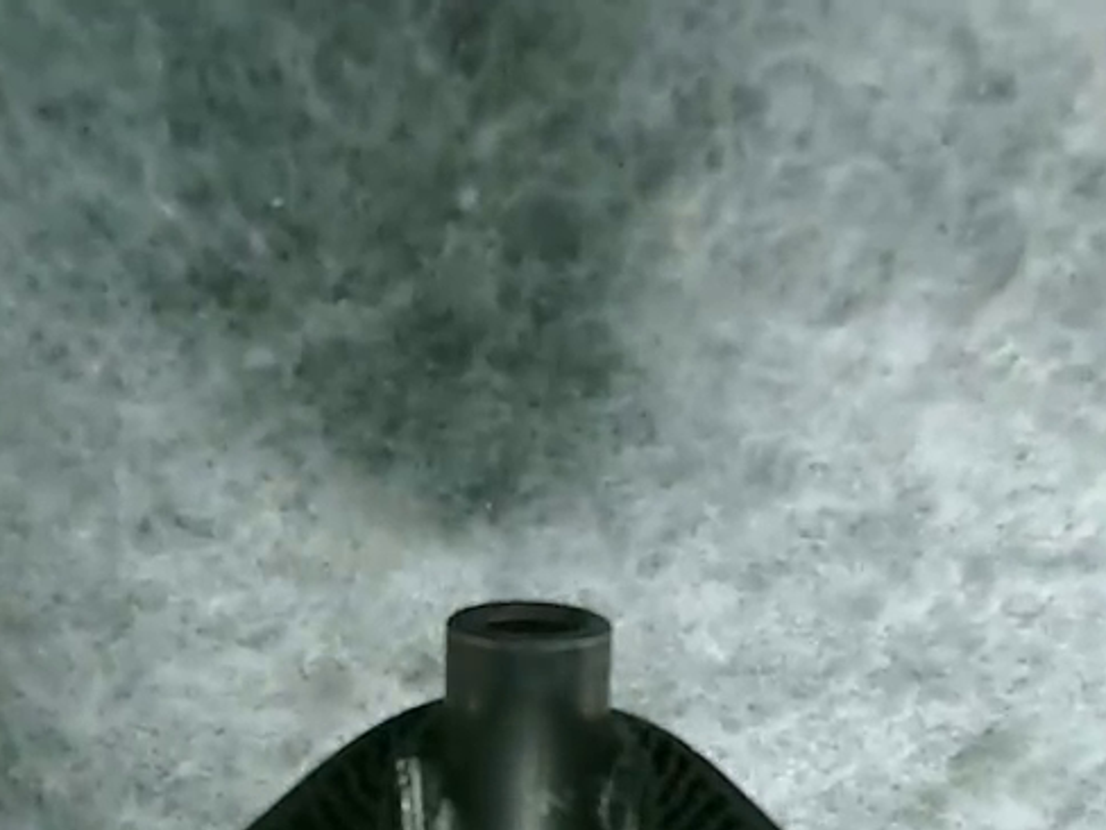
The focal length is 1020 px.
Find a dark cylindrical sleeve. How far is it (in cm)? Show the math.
Position in the image: (526, 758)
Edge pixels: (447, 775), (601, 775)
Size in the image = 601 - 447 = 154 px
Real size ≈ 1.7 cm
Distance from the camera = focal length · real size / size in the image = 1020 · 1.7 / 154 = 11.3 cm
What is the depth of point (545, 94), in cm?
13.2
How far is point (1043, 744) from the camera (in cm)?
16.9
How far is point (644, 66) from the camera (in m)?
0.131
